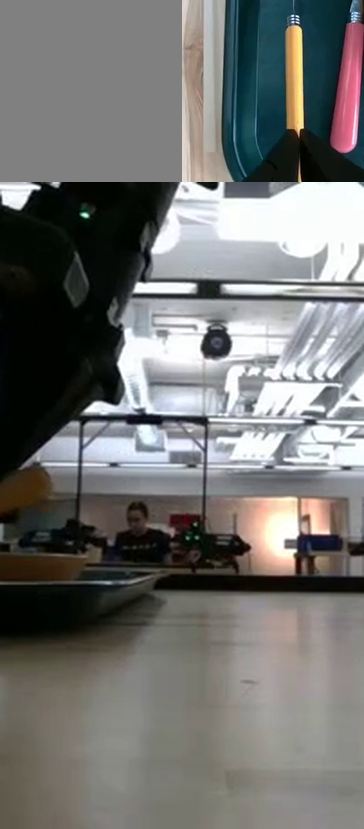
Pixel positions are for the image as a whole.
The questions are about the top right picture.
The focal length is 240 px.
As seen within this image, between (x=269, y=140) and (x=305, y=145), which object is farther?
(x=269, y=140)

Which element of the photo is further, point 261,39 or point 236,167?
point 261,39

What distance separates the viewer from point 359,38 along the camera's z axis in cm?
17.8

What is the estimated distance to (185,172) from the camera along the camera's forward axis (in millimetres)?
181

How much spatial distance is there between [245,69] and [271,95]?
0.089ft

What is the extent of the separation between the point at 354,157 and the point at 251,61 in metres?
0.11

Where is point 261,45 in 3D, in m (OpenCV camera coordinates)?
(-0.008, -0.035, 0.182)

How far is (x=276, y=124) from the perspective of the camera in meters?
0.18

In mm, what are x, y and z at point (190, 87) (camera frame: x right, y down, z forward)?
(-64, -3, 185)

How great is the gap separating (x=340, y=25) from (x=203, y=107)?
0.406 feet

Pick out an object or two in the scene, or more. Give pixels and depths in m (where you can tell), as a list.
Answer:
- spoon (294, 69)
- pink-handled fork (349, 84): 0.176 m

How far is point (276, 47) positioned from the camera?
0.18m

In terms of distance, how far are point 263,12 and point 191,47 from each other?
6.3cm

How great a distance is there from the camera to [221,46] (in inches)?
7.35

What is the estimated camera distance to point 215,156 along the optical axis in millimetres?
181

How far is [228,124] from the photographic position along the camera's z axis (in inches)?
6.48

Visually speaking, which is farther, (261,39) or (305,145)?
(261,39)

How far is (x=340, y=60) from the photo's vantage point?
182 mm
